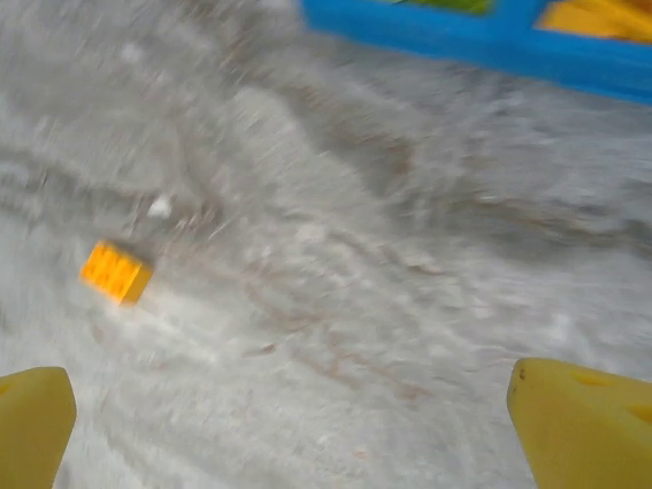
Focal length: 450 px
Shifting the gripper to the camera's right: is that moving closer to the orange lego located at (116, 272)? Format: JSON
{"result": "no"}

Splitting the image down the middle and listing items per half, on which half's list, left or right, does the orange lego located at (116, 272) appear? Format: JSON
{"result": "left"}

